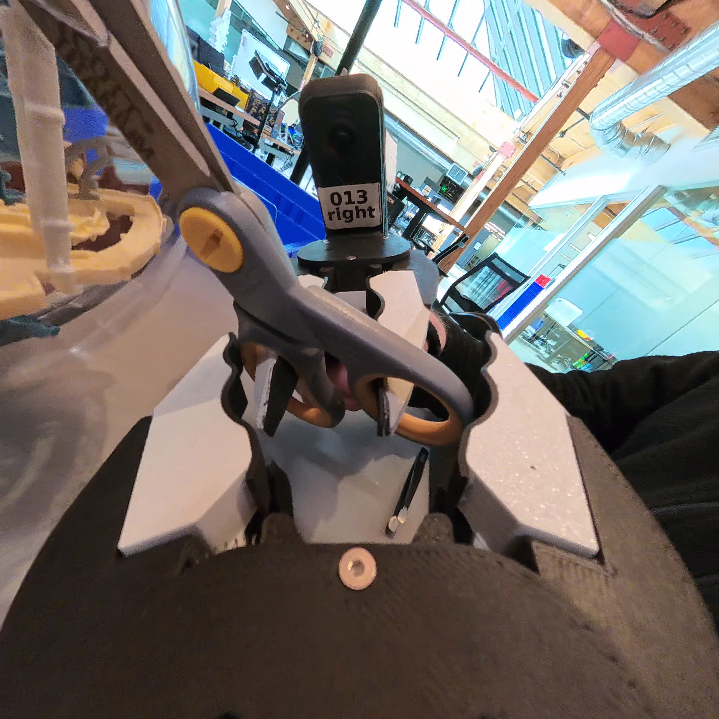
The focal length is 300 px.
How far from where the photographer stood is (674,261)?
8.068 ft

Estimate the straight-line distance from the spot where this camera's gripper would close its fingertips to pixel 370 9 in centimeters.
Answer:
154.8

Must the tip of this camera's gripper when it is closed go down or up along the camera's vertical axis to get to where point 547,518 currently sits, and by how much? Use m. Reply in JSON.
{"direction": "down", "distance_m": 0.047}

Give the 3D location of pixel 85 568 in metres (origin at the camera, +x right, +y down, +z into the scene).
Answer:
(-0.048, 0.037, 0.053)

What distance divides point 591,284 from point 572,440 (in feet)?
13.44

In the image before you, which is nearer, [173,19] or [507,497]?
[507,497]

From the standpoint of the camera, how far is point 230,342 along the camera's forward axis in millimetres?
117

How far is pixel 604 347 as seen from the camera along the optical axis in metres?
2.59

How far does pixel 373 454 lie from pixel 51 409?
0.22 m

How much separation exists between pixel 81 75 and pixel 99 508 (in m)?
0.08

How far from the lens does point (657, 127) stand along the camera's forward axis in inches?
140.04

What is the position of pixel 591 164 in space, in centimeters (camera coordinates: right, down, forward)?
(363.5, -305.3, 473.4)

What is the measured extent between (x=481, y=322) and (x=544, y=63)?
549.9 cm

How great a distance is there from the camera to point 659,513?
0.20 metres

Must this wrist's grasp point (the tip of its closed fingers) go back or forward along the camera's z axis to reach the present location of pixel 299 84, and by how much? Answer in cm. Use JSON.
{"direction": "forward", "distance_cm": 460.3}

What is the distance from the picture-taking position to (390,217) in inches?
61.78

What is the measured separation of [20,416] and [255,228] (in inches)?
7.10

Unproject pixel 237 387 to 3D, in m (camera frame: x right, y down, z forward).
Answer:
(-0.040, 0.009, 0.100)

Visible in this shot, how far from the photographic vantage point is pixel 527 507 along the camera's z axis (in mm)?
62

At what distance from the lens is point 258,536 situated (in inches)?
6.72

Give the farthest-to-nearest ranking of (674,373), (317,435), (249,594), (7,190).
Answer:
(674,373) > (317,435) > (7,190) > (249,594)

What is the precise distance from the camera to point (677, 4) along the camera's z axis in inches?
100.91

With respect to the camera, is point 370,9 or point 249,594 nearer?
point 249,594

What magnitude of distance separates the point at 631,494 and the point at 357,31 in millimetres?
1607

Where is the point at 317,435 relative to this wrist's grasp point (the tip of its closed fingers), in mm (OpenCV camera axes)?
(-36, 80, 107)

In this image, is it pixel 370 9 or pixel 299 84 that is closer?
pixel 370 9

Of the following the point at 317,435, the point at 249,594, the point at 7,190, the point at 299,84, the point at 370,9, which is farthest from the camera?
the point at 299,84
